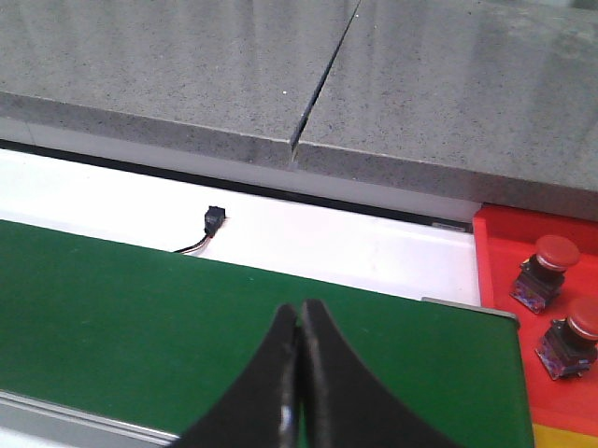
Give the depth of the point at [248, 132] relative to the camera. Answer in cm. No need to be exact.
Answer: 52
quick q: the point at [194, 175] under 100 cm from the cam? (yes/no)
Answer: yes
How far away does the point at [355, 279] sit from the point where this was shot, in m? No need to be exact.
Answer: 0.49
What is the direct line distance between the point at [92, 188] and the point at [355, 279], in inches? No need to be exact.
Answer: 14
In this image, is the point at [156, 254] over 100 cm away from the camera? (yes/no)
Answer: no
